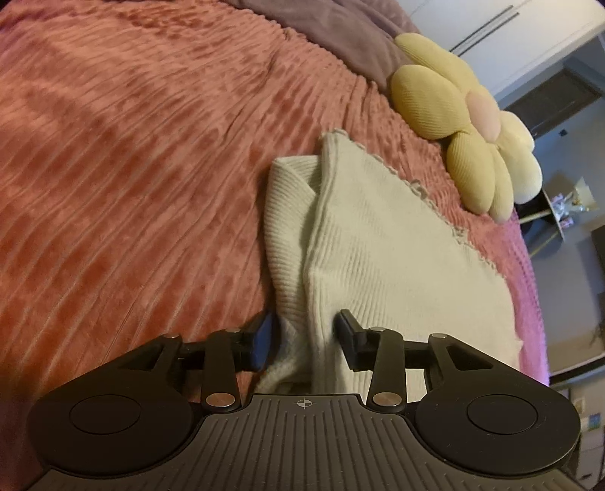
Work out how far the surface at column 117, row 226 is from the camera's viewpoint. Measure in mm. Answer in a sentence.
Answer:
It's 120 mm away.
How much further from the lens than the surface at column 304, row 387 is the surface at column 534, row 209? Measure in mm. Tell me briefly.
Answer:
1580 mm behind.
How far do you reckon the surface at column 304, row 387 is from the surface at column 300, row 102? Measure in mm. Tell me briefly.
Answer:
Just about 262 mm.
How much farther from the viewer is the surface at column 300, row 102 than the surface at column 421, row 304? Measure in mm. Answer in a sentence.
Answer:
My estimate is 73 mm.
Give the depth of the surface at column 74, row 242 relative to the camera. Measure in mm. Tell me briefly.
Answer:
102 mm from the camera.
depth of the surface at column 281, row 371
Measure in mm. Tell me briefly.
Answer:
Approximately 124 mm.
